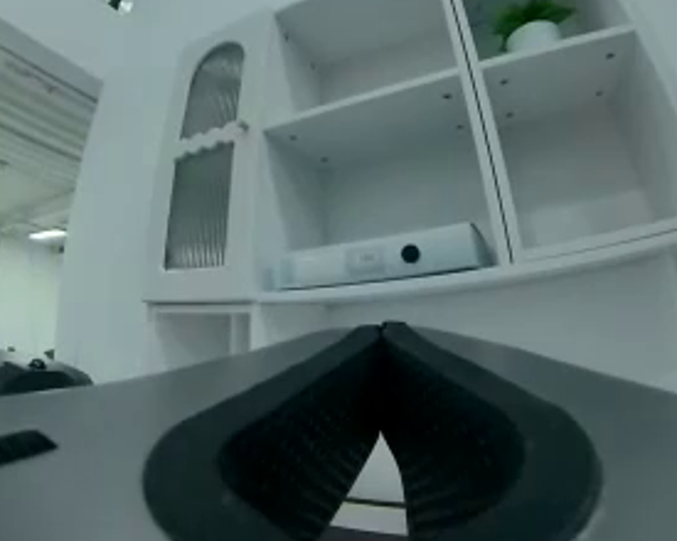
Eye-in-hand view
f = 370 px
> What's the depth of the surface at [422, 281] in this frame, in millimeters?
That's 502 millimeters.
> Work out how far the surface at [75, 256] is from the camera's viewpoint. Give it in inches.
Looks like 55.2 inches.
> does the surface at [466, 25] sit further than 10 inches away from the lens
yes
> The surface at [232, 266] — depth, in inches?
That's 25.1 inches.
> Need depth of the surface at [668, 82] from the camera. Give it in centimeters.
34.2 centimeters or so.
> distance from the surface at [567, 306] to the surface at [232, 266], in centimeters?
That's roughly 58.6 centimeters.
